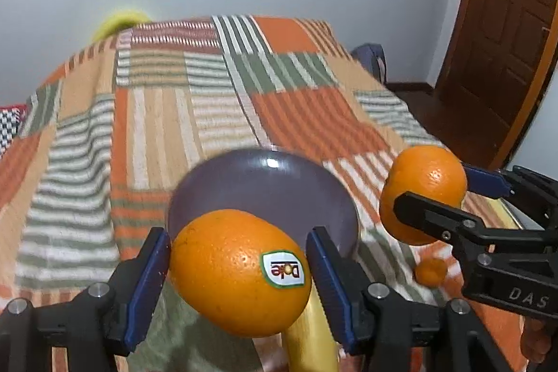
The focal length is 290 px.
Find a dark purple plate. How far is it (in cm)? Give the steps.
Position in the image: (285, 189)
Edge pixels: (175, 189), (354, 207)
Span in the image = sqrt((354 - 175)^2 + (207 - 189)^2) = 180 px
True span: about 19.0 cm
Distance = focal length * true span / span in the image = 290 * 19.0 / 180 = 30.6 cm
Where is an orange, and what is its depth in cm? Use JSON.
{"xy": [237, 269], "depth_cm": 9.6}
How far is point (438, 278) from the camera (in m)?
0.214
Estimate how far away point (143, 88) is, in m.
0.423
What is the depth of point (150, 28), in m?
0.537
